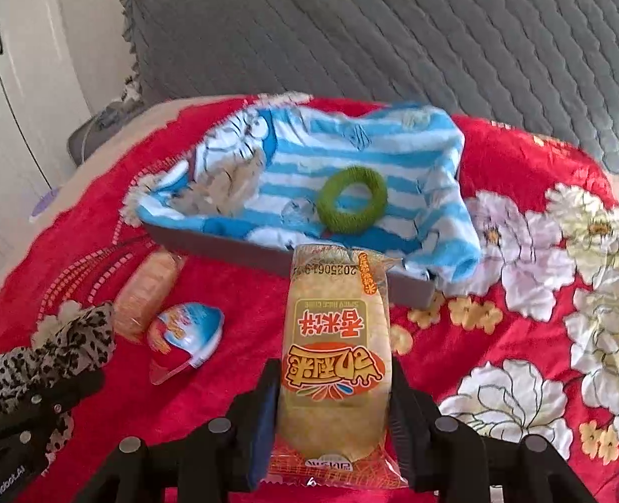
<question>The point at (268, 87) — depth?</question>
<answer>That's 606 mm.</answer>
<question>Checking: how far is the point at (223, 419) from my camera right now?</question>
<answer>Somewhere near 76 mm.</answer>
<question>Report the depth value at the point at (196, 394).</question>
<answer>Looks like 196 mm.</answer>
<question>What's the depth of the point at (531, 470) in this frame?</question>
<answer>Somewhere near 45 mm.</answer>
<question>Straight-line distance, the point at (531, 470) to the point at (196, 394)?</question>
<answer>Close to 210 mm.</answer>
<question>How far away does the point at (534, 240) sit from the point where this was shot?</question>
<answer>I'd say 240 mm.</answer>
